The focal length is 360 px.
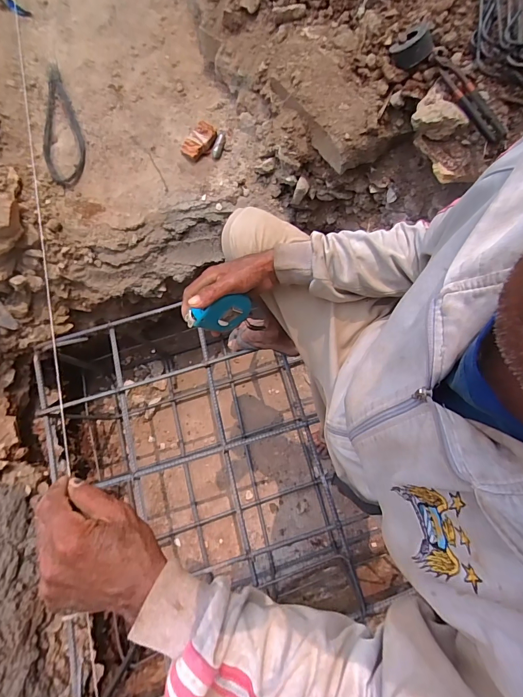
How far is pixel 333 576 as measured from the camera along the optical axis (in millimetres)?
1181

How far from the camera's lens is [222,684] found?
33.0 cm

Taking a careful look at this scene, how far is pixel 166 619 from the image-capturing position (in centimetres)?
33.5

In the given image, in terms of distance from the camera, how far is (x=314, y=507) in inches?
54.82

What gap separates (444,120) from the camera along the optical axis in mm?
695

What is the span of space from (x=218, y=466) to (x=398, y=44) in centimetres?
143.4

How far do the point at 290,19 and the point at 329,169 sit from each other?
37.7 cm

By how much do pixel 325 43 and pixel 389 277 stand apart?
0.722m

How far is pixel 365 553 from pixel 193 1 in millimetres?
1911

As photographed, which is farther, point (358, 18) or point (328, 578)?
point (328, 578)

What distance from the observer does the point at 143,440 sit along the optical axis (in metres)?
1.500

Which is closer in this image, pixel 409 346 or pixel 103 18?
pixel 409 346

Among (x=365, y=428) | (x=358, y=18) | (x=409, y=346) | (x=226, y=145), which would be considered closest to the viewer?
(x=409, y=346)

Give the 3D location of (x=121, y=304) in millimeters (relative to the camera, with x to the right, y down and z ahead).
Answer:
(-427, -143, 1144)

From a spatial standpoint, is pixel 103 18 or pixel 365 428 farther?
pixel 103 18

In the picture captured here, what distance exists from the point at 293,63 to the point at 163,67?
48.0cm

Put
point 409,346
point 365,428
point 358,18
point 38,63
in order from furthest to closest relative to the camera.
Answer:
point 38,63, point 358,18, point 365,428, point 409,346

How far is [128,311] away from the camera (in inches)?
46.89

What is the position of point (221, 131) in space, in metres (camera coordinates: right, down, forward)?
(-0.115, -0.644, 1.015)

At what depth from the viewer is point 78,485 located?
1.282 feet

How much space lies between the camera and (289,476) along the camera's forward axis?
1.432 m

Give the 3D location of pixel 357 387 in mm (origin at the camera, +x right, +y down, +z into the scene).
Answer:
(107, 40, 395)

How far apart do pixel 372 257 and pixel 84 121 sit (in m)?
1.009
